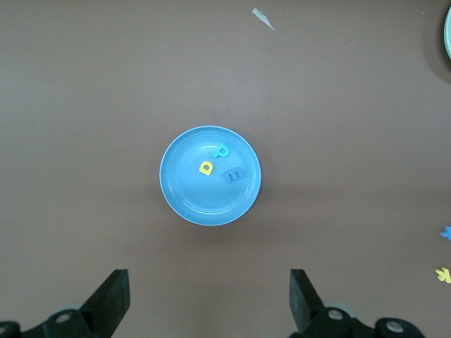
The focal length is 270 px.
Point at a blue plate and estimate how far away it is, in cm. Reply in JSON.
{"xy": [210, 172], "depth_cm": 54.7}
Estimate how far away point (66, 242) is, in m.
0.583
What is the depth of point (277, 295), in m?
0.590
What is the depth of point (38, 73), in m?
0.535
